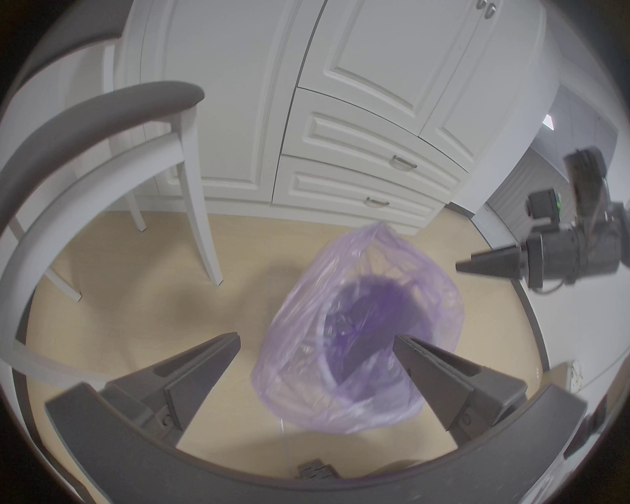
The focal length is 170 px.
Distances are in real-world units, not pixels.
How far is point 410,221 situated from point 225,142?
83.3 centimetres

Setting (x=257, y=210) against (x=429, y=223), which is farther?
(x=429, y=223)

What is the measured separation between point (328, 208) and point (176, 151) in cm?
54.0

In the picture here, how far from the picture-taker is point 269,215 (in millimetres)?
630

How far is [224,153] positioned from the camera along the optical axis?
1.314ft

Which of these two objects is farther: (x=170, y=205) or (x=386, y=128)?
(x=170, y=205)

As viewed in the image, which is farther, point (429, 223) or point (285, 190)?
point (429, 223)

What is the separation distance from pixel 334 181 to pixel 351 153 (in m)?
0.11

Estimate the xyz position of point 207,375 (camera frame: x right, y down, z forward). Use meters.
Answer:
(-0.050, 0.057, 0.060)

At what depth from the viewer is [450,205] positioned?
4.977 feet

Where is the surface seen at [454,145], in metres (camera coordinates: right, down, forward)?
(0.519, -0.400, 0.451)

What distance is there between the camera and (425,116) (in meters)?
0.38

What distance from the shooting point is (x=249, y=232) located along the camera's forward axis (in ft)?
1.90

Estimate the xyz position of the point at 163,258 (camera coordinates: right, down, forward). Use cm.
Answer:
(-46.5, 1.6, 41.5)

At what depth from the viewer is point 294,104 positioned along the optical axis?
33.4 centimetres

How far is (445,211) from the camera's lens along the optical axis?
145.4 centimetres

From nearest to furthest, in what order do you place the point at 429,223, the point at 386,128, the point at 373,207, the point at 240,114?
the point at 240,114 → the point at 386,128 → the point at 373,207 → the point at 429,223

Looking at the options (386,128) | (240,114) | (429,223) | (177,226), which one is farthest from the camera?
(429,223)

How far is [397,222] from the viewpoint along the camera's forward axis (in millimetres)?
780

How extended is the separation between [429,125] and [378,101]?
20.6 centimetres

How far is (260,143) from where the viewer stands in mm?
403

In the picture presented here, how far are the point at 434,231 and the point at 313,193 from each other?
0.99m

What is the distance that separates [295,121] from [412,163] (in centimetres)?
42.0
